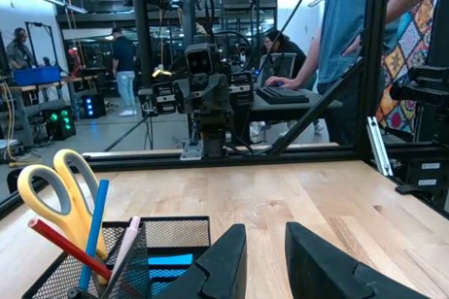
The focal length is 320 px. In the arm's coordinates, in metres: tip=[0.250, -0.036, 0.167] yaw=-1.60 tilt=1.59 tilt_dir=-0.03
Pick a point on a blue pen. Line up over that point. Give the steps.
Blue pen: at (100, 199)
Where the gripper would land: below the image
Offset right in the image ~ -0.120 m
Offset up in the image ~ 0.138 m
Image right, in the arm's axes = (cos(yaw), sin(yaw)) = (cos(-1.60), sin(-1.60)) = (-0.029, -1.000)
Image up, in the arm's axes = (-sin(yaw), cos(yaw)) = (1.000, -0.029)
Move = offset right * image right + offset up * image up = -0.120 * (-0.029, -1.000) + 0.138 * (1.000, -0.029) = (0.141, 0.116) m
Goal = tip + move = (0.250, -0.036) + (0.141, 0.116) = (0.391, 0.080) m
Distance to move = sqrt(0.141**2 + 0.116**2) = 0.183 m
Lined up to begin with (within 0.02 m)? 0.183 >= 0.02, so no
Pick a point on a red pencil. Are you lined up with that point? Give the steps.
Red pencil: at (38, 224)
Where the gripper would land: below the image
Offset right in the image ~ -0.133 m
Offset up in the image ~ 0.076 m
Image right, in the arm's axes = (cos(yaw), sin(yaw)) = (cos(-1.60), sin(-1.60)) = (-0.029, -1.000)
Image up, in the arm's axes = (-sin(yaw), cos(yaw)) = (1.000, -0.029)
Move = offset right * image right + offset up * image up = -0.133 * (-0.029, -1.000) + 0.076 * (1.000, -0.029) = (0.080, 0.131) m
Goal = tip + move = (0.250, -0.036) + (0.080, 0.131) = (0.330, 0.095) m
Distance to move = sqrt(0.080**2 + 0.131**2) = 0.153 m
Lined up (within 0.02 m)? 0.153 >= 0.02, so no
